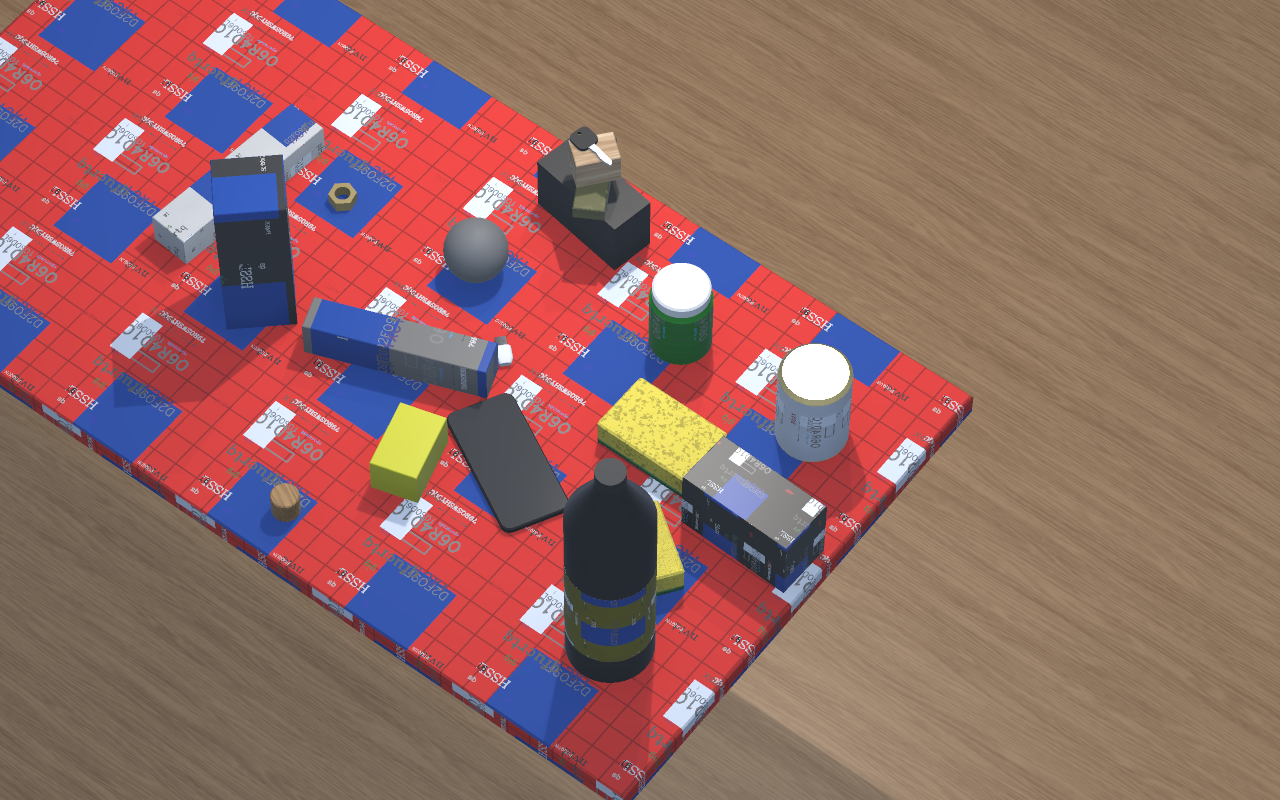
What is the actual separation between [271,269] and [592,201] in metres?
0.33

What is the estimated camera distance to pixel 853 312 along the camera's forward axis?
5.55m

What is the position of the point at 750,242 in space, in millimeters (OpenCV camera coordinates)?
(132, -188, 5601)

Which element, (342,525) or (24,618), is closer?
(342,525)

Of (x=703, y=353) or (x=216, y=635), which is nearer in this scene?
(x=703, y=353)

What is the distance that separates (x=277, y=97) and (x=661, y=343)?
522 millimetres

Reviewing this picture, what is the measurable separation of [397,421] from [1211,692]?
1.12 m

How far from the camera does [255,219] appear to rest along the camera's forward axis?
181.51 inches

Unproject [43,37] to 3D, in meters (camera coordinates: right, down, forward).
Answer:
(-0.630, -0.383, 4.968)

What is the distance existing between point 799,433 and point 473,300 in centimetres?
38.3

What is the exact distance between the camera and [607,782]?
4.48 metres

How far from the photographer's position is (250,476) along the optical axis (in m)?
4.67

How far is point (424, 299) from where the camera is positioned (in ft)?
15.70

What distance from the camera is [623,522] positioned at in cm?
433.2

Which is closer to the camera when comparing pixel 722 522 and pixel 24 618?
pixel 722 522

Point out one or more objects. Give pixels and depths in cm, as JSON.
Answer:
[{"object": "box", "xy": [753, 514], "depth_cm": 455.1}]

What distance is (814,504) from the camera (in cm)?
455.8

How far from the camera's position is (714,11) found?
19.002 ft
